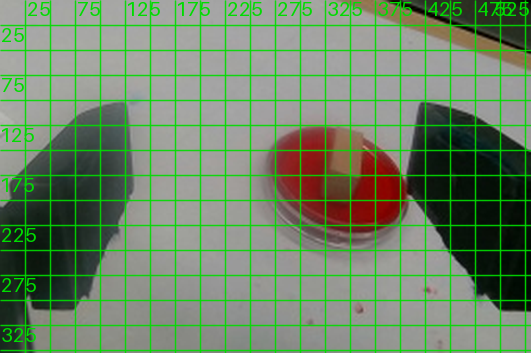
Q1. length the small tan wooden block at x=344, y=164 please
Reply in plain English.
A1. Approximately 37 mm.

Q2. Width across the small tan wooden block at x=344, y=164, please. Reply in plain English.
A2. I'd put it at 16 mm.

